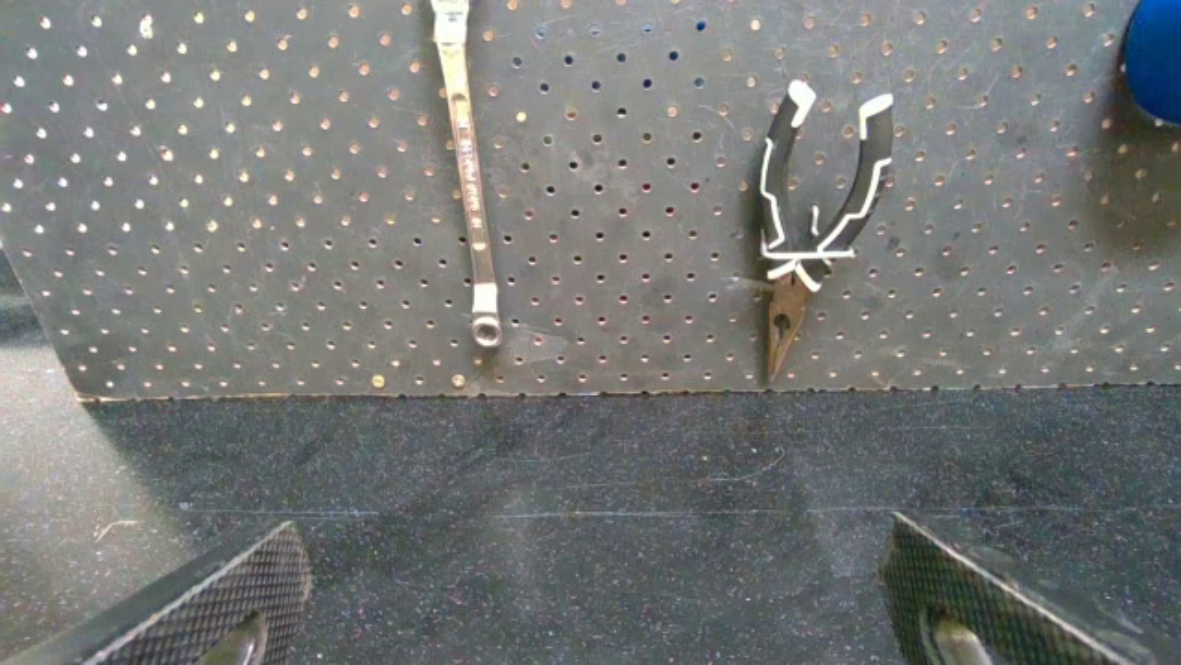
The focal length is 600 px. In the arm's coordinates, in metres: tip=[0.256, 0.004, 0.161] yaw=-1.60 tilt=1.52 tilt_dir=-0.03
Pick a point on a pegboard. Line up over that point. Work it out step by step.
Pegboard: at (242, 222)
Going straight down, the gripper lands: below the image
Offset right in the image ≈ -0.205 m
Offset up in the image ≈ 0.246 m
Image right, in the arm's axes = (cos(yaw), sin(yaw)) = (cos(-1.60), sin(-1.60)) = (-0.029, -1.000)
Image up, in the arm's axes = (-sin(yaw), cos(yaw)) = (1.000, -0.029)
Move = offset right · image right + offset up · image up = -0.205 · (-0.029, -1.000) + 0.246 · (1.000, -0.029) = (0.252, 0.198) m
Goal = tip + move = (0.256, 0.004) + (0.252, 0.198) = (0.508, 0.202) m
Distance to move = √(0.252² + 0.198²) = 0.320 m
Lined up before moving (within 0.02 m)? 0.320 ≥ 0.02, so no
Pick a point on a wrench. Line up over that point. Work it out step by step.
Wrench: at (471, 176)
Going straight down, the gripper lands: below the image
Offset right in the image ≈ -0.069 m
Offset up in the image ≈ 0.238 m
Image right, in the arm's axes = (cos(yaw), sin(yaw)) = (cos(-1.60), sin(-1.60)) = (-0.029, -1.000)
Image up, in the arm's axes = (-sin(yaw), cos(yaw)) = (1.000, -0.029)
Move = offset right · image right + offset up · image up = -0.069 · (-0.029, -1.000) + 0.238 · (1.000, -0.029) = (0.240, 0.062) m
Goal = tip + move = (0.256, 0.004) + (0.240, 0.062) = (0.496, 0.066) m
Distance to move = √(0.240² + 0.062²) = 0.248 m
Lined up before moving (within 0.02 m)? 0.248 ≥ 0.02, so no
